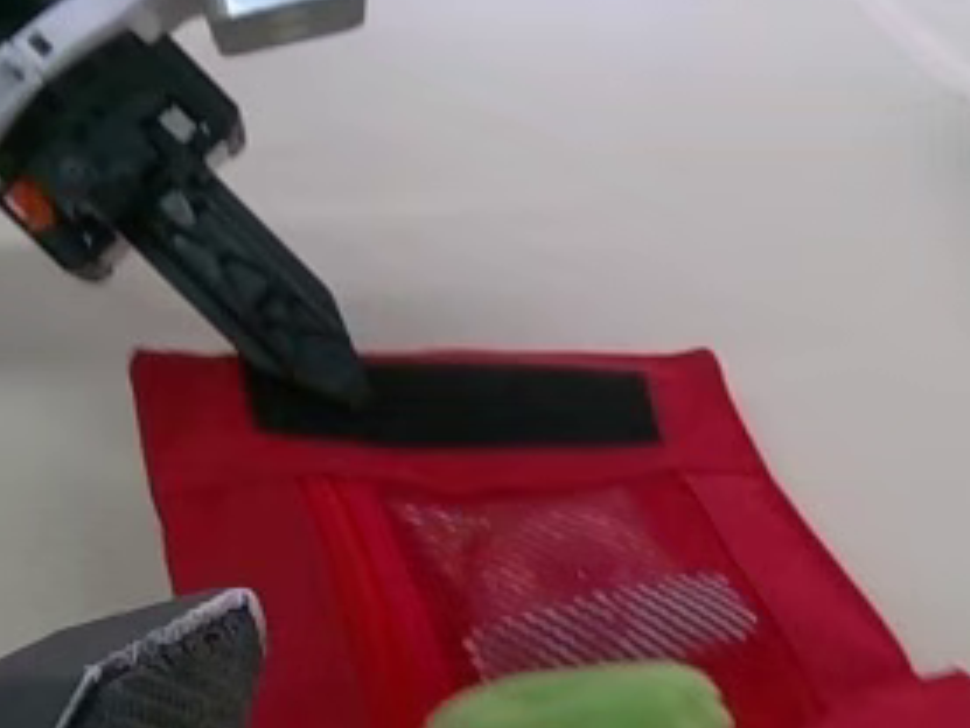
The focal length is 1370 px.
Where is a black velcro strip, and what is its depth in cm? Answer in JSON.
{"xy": [428, 404], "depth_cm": 40.0}
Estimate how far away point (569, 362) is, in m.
0.432
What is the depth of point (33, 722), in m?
0.071
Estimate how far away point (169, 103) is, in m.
0.354
